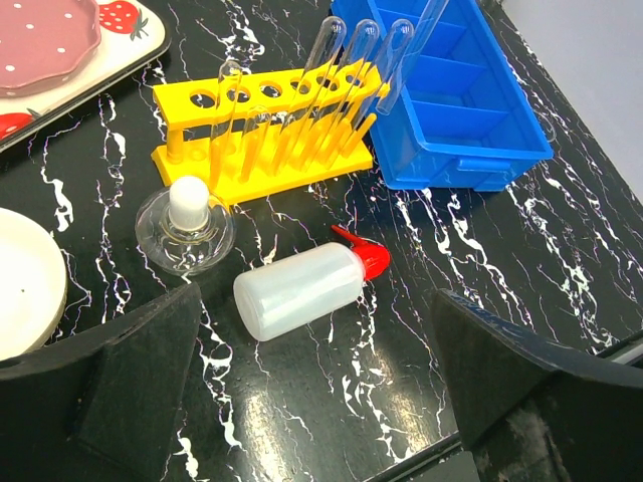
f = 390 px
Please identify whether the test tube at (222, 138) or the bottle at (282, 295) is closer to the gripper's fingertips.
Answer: The bottle.
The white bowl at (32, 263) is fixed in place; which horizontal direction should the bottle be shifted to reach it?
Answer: Left.
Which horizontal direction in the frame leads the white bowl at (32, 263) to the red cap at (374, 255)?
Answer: Right.
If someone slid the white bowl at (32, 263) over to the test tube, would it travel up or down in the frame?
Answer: Up.
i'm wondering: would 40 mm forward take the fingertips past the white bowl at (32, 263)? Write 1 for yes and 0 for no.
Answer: 0
